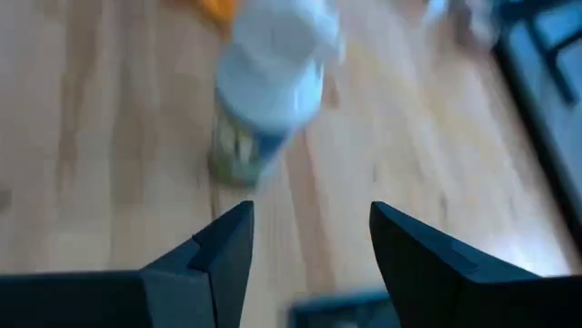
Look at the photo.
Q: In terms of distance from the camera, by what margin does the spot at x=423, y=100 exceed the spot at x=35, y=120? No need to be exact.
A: 14 centimetres.
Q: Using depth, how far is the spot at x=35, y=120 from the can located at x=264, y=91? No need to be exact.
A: 25 centimetres.
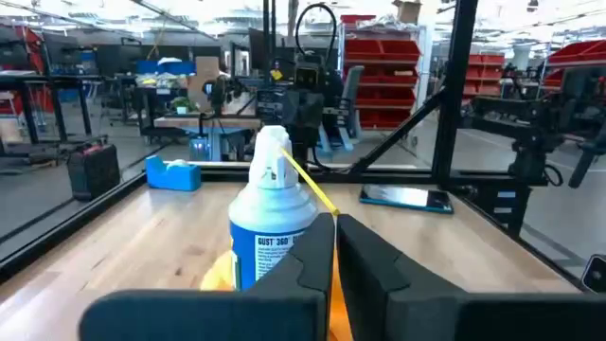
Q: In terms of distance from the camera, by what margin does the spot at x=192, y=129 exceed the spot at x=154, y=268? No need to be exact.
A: 184 centimetres.
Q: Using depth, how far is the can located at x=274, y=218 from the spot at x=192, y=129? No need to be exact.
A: 223 centimetres.
